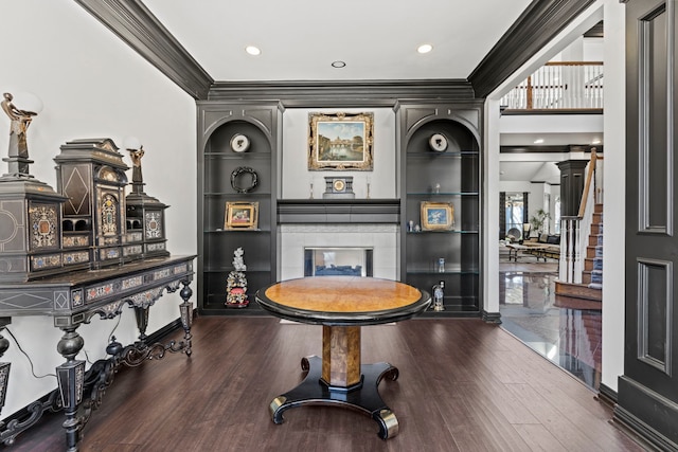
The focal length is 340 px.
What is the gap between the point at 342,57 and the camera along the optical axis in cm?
357

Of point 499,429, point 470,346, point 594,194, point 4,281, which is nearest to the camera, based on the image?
point 4,281

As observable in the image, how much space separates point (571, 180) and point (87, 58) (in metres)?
9.33

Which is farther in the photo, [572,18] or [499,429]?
[572,18]

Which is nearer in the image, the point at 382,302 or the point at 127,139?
the point at 382,302

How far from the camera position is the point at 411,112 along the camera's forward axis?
13.6 feet

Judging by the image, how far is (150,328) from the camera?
321 centimetres

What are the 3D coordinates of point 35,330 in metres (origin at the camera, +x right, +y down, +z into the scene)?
(-1.75, 0.60, 1.98)

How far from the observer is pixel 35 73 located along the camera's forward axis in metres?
2.01

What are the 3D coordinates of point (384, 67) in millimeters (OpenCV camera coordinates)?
(497, -1754, 3783)

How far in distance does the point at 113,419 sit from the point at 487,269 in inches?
148

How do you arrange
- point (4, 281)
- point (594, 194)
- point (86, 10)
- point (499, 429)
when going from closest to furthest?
point (4, 281)
point (499, 429)
point (86, 10)
point (594, 194)

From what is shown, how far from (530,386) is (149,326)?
3.22 meters

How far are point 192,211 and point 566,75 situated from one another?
7.72m

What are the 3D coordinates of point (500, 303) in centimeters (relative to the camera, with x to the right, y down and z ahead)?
(238, 114, 505)

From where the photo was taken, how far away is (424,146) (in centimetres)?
449

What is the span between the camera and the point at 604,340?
2232mm

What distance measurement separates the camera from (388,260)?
442 cm

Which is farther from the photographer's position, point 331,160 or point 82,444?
point 331,160

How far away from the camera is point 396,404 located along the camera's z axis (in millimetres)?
2178

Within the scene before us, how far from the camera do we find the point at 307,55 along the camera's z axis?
11.5ft

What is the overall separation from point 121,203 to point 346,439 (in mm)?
2122

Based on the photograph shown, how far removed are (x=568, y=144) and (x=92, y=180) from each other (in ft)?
30.6
